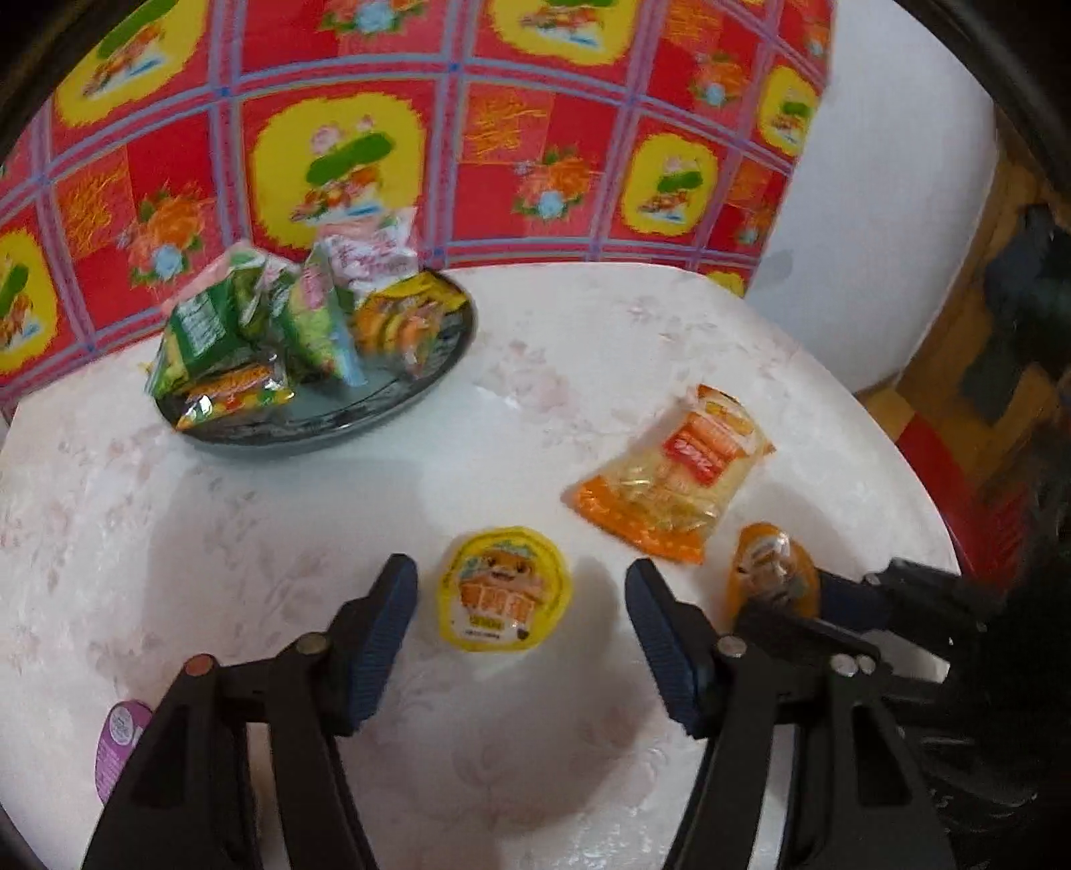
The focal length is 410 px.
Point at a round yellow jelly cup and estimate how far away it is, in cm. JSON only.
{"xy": [503, 591], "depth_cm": 10.8}
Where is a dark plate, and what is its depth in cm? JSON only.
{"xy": [377, 399], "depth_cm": 15.3}
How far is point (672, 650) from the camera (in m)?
0.079
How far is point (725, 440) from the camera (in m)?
0.156
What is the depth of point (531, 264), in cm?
29.4
